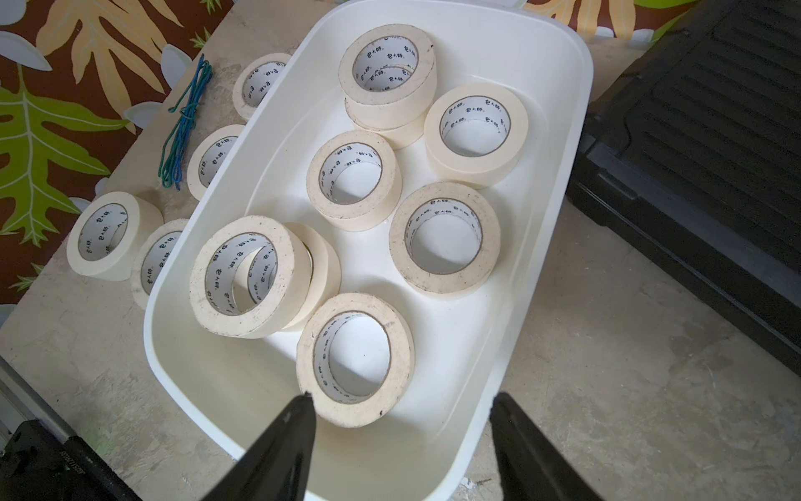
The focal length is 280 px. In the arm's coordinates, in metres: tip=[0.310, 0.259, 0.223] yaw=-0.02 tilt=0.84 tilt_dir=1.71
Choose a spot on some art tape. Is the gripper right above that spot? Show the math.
Art tape: pixel (440, 199)
Going straight down, the gripper lands at: (435, 380)
Gap right in the picture ≈ 0.015 m
Gap up in the picture ≈ 0.171 m
Picture right, in the arm's axes = (cos(yaw), sin(yaw)) = (cos(-0.02), sin(-0.02)) = (1.000, -0.020)
Picture up, in the arm's axes = (-sin(yaw), cos(yaw)) = (0.020, 1.000)
Move = gap right · picture right + gap up · picture up = 0.015 · (1.000, -0.020) + 0.171 · (0.020, 1.000) = (0.018, 0.171) m
Goal = tip + move = (0.310, 0.259) + (0.018, 0.171) = (0.328, 0.430) m
Distance to move = √(0.018² + 0.171²) = 0.172 m
Lined up (within 0.02 m)? 0.172 ≥ 0.02, so no
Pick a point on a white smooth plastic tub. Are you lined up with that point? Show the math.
White smooth plastic tub: pixel (229, 380)
Going straight down, the gripper lands at: (435, 380)
Gap right in the picture ≈ -0.206 m
Gap up in the picture ≈ -0.001 m
Picture right, in the arm's axes = (cos(yaw), sin(yaw)) = (cos(-0.02), sin(-0.02)) = (1.000, -0.020)
Picture up, in the arm's axes = (-sin(yaw), cos(yaw)) = (0.020, 1.000)
Move = gap right · picture right + gap up · picture up = -0.206 · (1.000, -0.020) + (-0.001) · (0.020, 1.000) = (-0.206, 0.003) m
Goal = tip + move = (0.310, 0.259) + (-0.206, 0.003) = (0.104, 0.262) m
Distance to move = √((-0.206)² + 0.003²) = 0.206 m
Lined up (within 0.02 m)? 0.206 ≥ 0.02, so no
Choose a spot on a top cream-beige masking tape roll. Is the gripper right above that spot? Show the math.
Top cream-beige masking tape roll: pixel (388, 65)
Going straight down, the gripper lands at: (435, 380)
Gap right in the picture ≈ -0.045 m
Gap up in the picture ≈ 0.362 m
Picture right, in the arm's axes = (cos(yaw), sin(yaw)) = (cos(-0.02), sin(-0.02)) = (1.000, -0.020)
Picture up, in the arm's axes = (-sin(yaw), cos(yaw)) = (0.020, 1.000)
Move = gap right · picture right + gap up · picture up = -0.045 · (1.000, -0.020) + 0.362 · (0.020, 1.000) = (-0.038, 0.363) m
Goal = tip + move = (0.310, 0.259) + (-0.038, 0.363) = (0.272, 0.622) m
Distance to move = √((-0.038)² + 0.363²) = 0.365 m
Lined up (within 0.02 m)? 0.365 ≥ 0.02, so no
